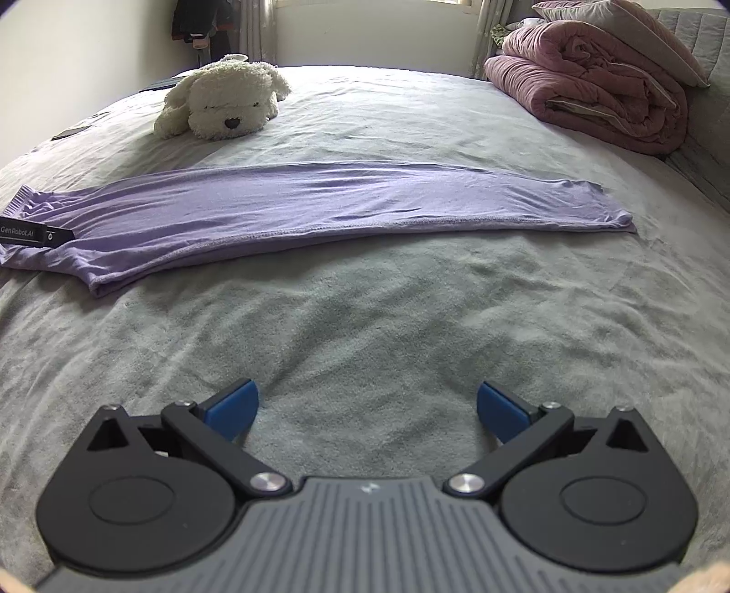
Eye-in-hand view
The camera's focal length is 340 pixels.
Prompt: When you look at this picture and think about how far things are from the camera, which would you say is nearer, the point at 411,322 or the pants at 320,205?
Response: the point at 411,322

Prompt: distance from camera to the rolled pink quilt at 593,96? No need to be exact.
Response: ~577 millimetres

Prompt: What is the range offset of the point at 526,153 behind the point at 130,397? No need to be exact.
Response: ~280 millimetres

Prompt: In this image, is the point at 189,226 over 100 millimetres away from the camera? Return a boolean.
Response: true

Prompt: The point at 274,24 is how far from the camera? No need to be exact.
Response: ~1757 millimetres

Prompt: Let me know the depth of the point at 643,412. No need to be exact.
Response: ~129 millimetres

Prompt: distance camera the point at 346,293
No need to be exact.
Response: ~185 millimetres

